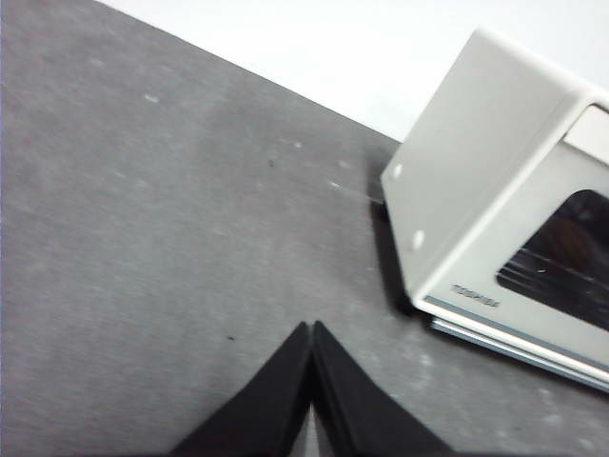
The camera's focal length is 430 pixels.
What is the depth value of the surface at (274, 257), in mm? 348 mm from the camera.
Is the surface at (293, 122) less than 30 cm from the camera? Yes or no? No.
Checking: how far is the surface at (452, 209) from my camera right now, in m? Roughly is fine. That's 0.32 m.
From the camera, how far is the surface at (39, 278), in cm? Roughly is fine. The surface at (39, 278) sits about 24 cm away.
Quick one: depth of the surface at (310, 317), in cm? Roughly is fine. Roughly 31 cm.
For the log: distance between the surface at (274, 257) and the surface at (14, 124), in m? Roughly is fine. roughly 0.23 m
